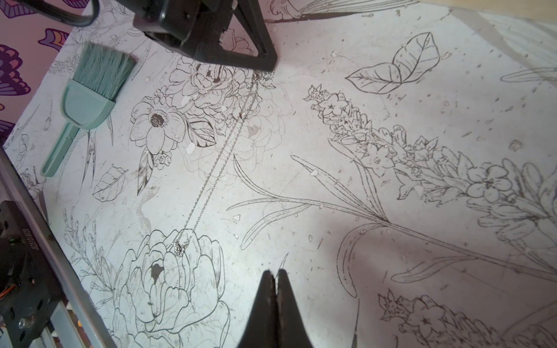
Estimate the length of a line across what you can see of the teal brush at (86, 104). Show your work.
Actual size ≈ 18.0 cm
Edges: (56, 170), (112, 48)
Size in pixels = √((112 - 56)² + (170 - 48)²) = 134 px
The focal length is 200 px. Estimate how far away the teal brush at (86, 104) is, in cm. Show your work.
Distance from the camera = focal length × actual size / size in pixels = 200 × 18.0 / 134 = 26.9 cm
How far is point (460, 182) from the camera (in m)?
0.124
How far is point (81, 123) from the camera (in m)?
0.275
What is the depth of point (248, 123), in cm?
18.8
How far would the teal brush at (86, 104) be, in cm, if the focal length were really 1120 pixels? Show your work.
Distance from the camera = focal length × actual size / size in pixels = 1120 × 18.0 / 134 = 150.4 cm
